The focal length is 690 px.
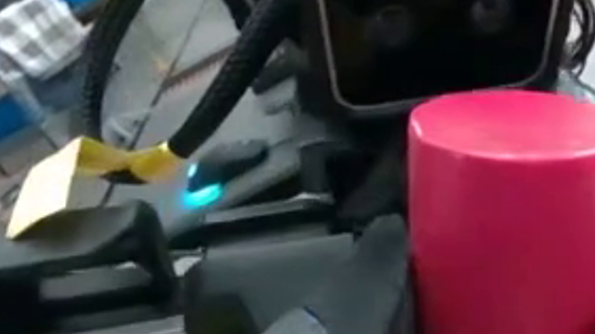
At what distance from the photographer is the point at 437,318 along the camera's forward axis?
8.7 centimetres

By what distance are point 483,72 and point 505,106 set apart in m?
0.040

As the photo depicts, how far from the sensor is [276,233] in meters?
0.140

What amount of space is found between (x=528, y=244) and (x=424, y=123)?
0.83 inches

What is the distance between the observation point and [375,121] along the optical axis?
136 mm

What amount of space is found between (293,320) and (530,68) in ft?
0.266

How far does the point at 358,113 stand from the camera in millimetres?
135

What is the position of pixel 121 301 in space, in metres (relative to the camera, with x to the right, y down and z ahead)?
(-0.032, 0.025, 0.141)

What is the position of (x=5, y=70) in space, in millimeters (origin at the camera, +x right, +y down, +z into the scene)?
(-1856, -641, 4965)

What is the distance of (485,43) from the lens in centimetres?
12.7

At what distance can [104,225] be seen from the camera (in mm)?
129

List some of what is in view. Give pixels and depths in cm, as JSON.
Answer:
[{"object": "cylinder", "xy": [517, 277], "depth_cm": 8.0}]

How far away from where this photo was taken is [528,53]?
128 mm

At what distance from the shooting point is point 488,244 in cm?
8.0

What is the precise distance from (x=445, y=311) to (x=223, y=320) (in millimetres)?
46
